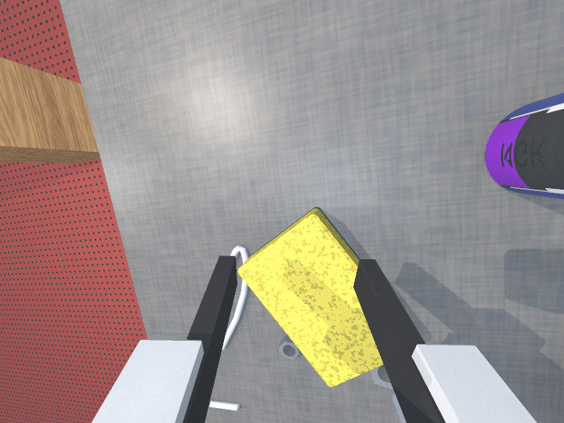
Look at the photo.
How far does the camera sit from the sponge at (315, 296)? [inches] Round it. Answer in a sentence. The z-distance from the camera to the sponge at (315, 296) is 6 in.
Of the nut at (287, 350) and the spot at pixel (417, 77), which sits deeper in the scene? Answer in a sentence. Comparing how far the nut at (287, 350) and the spot at pixel (417, 77) are from the camera, the farther is the nut at (287, 350).
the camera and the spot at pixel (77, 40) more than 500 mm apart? no
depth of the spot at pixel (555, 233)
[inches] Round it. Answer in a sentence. The range from the camera to the spot at pixel (555, 233) is 6 in.
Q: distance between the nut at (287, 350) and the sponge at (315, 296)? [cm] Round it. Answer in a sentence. The vector from the nut at (287, 350) to the sponge at (315, 296) has a length of 8 cm.
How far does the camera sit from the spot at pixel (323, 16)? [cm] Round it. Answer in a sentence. The distance between the lens and the spot at pixel (323, 16) is 15 cm.
